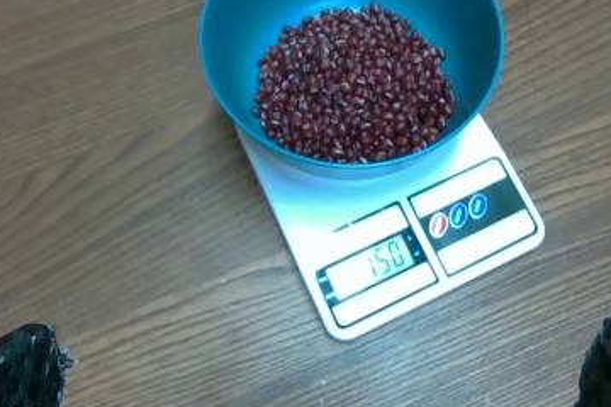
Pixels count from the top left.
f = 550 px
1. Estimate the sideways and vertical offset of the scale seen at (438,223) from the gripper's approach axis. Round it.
Right 3 in / down 5 in.
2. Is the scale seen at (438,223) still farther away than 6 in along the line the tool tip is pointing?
Yes.
